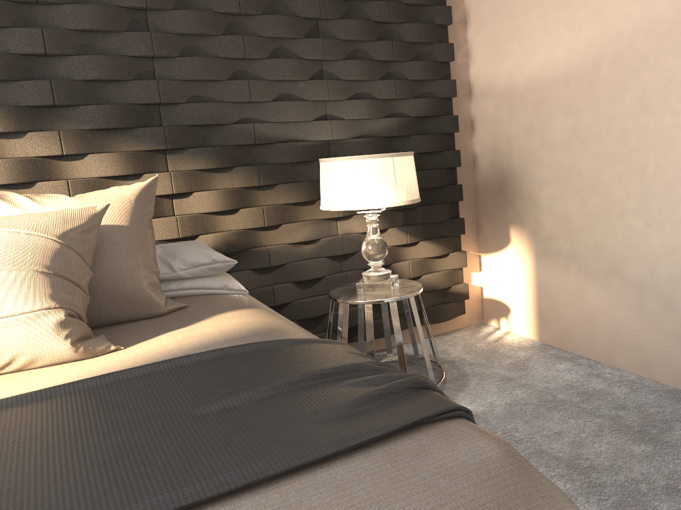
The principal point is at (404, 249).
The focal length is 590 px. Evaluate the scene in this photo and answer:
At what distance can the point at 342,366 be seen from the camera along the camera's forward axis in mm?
1332

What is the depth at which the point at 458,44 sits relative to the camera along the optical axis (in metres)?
3.43

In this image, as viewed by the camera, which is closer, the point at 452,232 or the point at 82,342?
the point at 82,342

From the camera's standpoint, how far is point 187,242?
2399mm

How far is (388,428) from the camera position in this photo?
107 cm

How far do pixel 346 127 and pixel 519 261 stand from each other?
4.02 ft

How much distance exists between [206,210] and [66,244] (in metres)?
1.06

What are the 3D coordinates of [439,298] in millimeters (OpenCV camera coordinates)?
(204, 293, 3470)

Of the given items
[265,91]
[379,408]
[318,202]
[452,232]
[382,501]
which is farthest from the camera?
[452,232]

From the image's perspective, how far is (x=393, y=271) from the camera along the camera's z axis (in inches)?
129

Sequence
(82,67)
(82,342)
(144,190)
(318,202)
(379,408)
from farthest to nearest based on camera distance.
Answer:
(318,202), (82,67), (144,190), (82,342), (379,408)

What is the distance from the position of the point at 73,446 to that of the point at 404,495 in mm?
591

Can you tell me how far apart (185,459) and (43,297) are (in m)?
0.81

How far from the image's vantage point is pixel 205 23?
2.61 metres

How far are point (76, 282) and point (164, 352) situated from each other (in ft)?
1.11

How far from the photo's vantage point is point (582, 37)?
2.72 meters

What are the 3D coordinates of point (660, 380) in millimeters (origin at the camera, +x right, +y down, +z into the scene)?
(1145, 590, 2618)

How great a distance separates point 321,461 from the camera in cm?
100

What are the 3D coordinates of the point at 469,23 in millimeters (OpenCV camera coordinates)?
(380, -1315, 3405)

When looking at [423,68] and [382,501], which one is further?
[423,68]

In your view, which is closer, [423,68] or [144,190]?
[144,190]

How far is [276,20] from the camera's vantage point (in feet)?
9.10

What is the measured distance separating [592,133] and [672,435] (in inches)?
53.9
